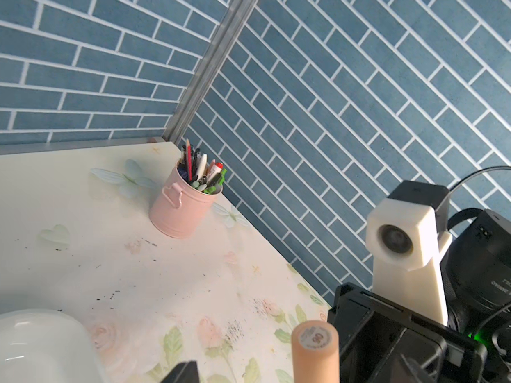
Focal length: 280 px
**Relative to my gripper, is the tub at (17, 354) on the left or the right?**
left

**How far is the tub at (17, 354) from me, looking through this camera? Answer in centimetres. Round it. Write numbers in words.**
twenty-eight centimetres

